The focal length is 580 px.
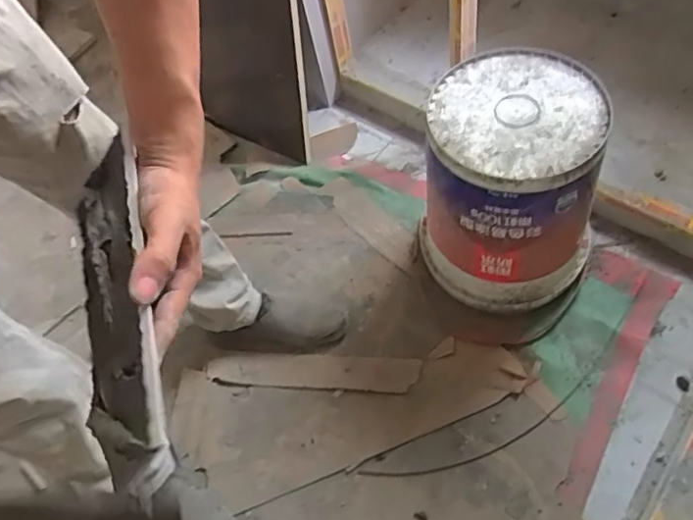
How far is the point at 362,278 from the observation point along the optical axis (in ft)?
3.832

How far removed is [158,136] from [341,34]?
3.035ft

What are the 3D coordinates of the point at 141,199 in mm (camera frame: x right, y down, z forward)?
(-165, -49, 490)

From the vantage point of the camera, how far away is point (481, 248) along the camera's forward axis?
0.919 m

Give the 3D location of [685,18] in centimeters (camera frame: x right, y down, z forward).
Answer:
(73.7, -52.5, 120.6)

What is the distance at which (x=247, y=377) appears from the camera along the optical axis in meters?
1.085

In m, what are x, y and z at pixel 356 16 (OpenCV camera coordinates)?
(0.026, -0.575, 1.377)

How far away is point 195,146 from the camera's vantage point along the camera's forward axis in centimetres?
51.3

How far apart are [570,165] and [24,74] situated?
0.662 m

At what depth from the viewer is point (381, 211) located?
123.8cm

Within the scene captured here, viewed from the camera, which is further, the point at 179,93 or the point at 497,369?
the point at 497,369

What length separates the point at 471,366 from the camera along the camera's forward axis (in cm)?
101.9

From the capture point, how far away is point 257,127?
1.358 metres

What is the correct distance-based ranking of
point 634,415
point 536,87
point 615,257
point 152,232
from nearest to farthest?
point 152,232 → point 536,87 → point 634,415 → point 615,257

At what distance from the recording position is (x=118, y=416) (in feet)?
1.421

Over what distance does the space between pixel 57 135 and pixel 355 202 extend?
0.682 metres

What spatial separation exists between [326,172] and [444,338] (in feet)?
1.592

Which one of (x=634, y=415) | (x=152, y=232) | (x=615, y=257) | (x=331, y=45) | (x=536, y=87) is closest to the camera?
(x=152, y=232)

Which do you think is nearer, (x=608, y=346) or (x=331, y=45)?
(x=608, y=346)

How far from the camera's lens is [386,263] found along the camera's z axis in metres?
1.173

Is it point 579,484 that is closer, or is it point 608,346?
point 579,484

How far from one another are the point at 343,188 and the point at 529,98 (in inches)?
20.51

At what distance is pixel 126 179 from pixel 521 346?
757mm
